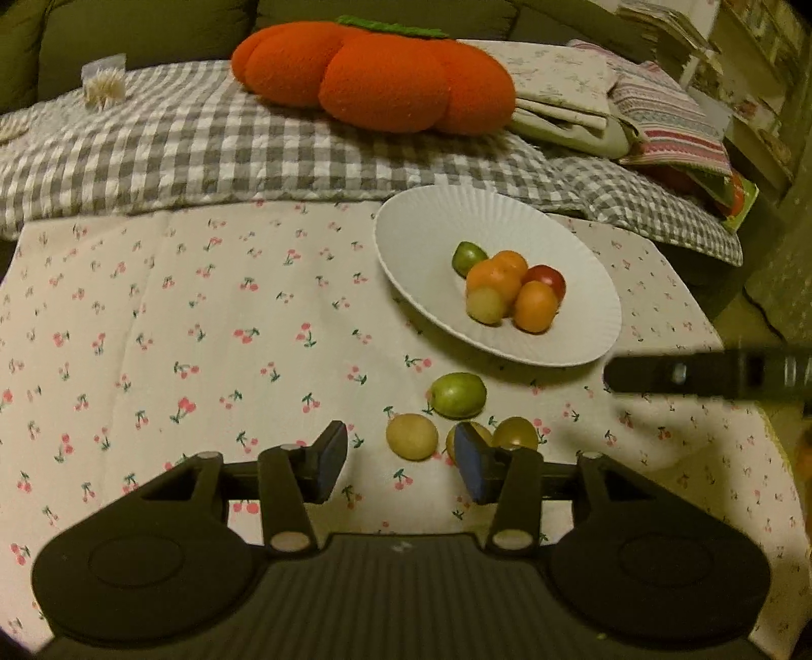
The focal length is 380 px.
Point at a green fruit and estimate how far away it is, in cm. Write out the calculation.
Pixel: (458, 395)
Edges: (430, 395), (486, 395)
Apparent size = 486 - 430 = 56 px
Real size ≈ 3.4 cm
Depth = focal length · real size / apparent size = 380 · 3.4 / 56 = 23.1 cm
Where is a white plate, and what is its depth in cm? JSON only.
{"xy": [421, 225], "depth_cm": 31.2}
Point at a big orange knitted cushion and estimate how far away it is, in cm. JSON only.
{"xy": [376, 81], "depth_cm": 29.4}
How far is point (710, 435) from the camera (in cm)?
26.1
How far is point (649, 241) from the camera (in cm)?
45.4
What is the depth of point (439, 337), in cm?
26.8
